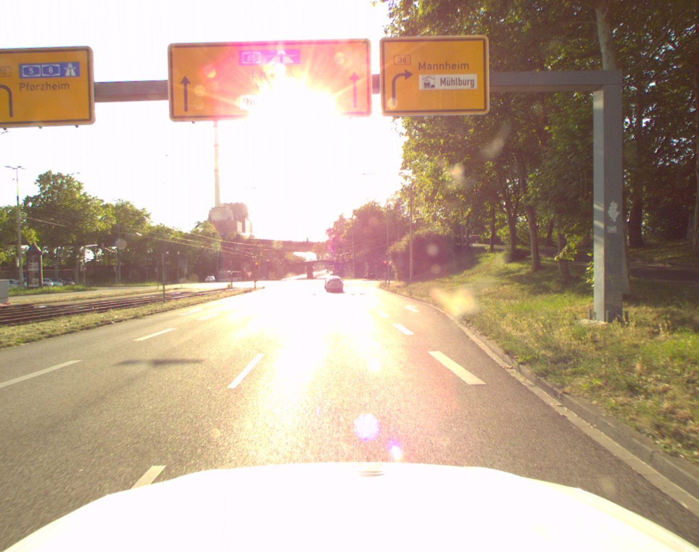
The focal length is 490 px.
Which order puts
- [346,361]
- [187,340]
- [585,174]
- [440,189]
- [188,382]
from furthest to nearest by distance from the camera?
[440,189]
[585,174]
[187,340]
[346,361]
[188,382]

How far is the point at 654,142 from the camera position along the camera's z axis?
42.1 feet

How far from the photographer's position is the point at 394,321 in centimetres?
1661

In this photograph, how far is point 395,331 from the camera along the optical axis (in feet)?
44.3

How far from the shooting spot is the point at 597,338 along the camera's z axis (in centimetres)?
896

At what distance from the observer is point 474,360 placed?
8.68 metres

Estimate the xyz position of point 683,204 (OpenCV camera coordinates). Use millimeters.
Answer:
(28618, -6060, 43151)

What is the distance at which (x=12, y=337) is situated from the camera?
13.3m

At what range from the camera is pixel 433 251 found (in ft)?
196

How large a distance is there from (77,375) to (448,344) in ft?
23.7

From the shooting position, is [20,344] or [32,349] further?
[20,344]

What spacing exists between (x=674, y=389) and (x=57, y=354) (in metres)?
11.3

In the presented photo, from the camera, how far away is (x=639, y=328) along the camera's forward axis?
31.5 feet

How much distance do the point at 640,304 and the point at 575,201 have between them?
376cm

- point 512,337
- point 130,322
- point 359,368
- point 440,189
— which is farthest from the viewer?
point 440,189

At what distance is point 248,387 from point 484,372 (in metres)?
3.62

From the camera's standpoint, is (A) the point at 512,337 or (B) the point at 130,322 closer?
(A) the point at 512,337

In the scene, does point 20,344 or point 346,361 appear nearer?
point 346,361

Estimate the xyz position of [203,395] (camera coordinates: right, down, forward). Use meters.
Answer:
(-1.92, 1.55, 6.40)

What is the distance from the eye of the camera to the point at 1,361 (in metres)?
9.98

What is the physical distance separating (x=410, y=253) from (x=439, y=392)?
2012 inches

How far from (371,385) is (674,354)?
14.2 ft

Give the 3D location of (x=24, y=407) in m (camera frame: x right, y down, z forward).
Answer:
(-3.94, 1.57, 5.86)
